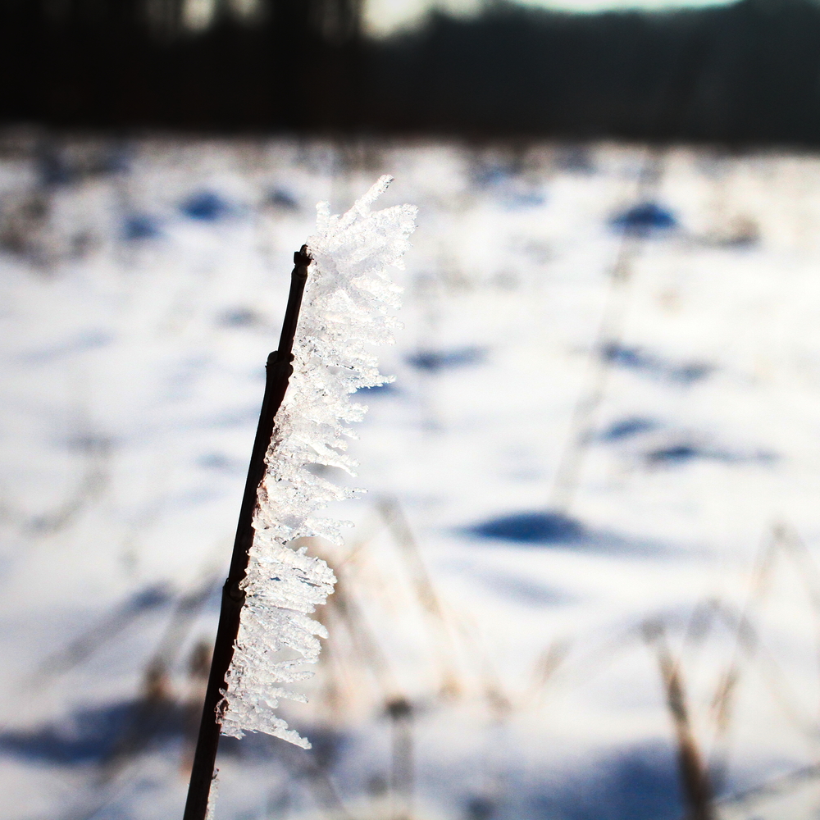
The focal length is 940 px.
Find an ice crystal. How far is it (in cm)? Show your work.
Pixel: (312, 441)
Opposite edges: (239, 736), (386, 176)
Apparent size = √((386 - 239)² + (736 - 176)²) = 579 px
Physical size ≈ 10.0 cm
Depth = focal length · physical size / apparent size = 940 · 10.0 / 579 = 16.2 cm
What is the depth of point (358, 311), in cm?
16.0
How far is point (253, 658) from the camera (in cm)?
16.6
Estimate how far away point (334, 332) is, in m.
0.162
